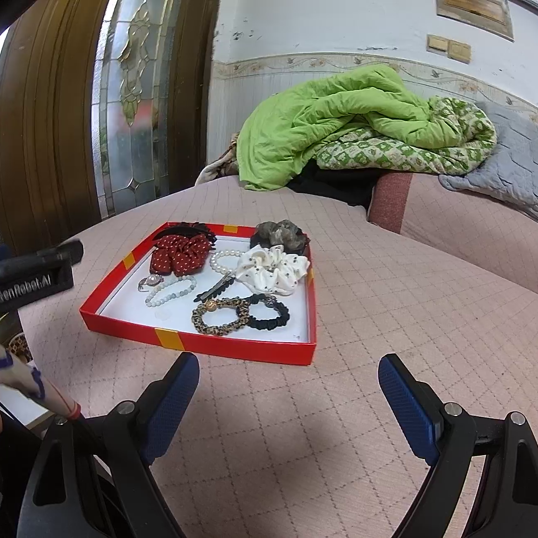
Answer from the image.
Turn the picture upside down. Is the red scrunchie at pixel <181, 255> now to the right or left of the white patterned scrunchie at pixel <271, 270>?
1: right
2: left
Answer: 1
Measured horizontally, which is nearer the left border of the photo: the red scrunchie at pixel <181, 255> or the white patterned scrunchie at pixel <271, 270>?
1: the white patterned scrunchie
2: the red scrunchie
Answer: 2
